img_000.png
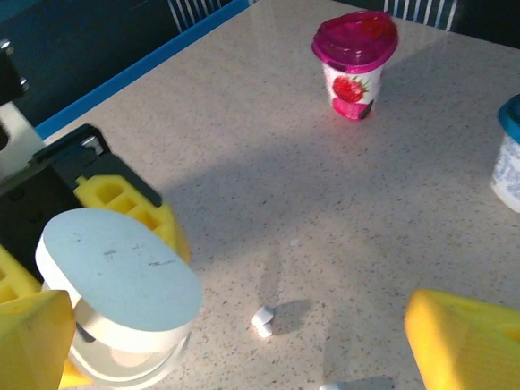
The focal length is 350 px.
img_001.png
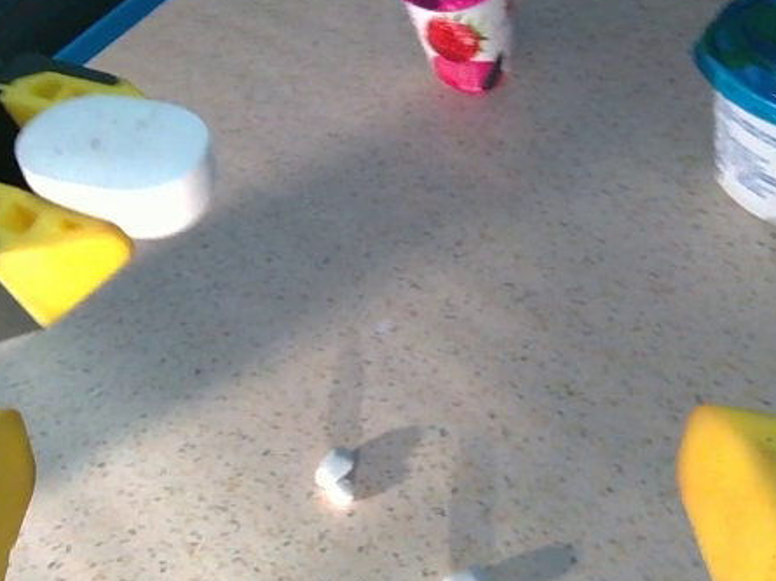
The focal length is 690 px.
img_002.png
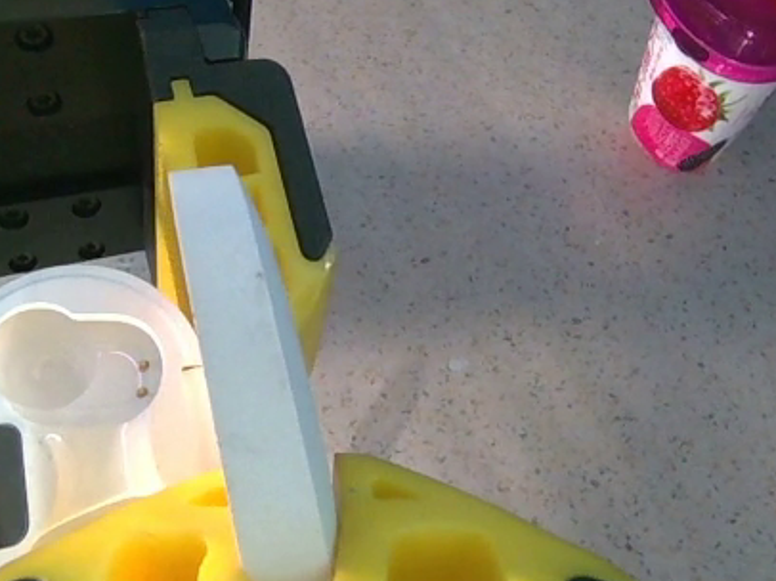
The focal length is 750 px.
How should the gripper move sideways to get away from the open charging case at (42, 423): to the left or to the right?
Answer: Right
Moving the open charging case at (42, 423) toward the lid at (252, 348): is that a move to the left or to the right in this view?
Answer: Right
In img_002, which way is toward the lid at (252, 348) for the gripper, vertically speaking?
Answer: Up
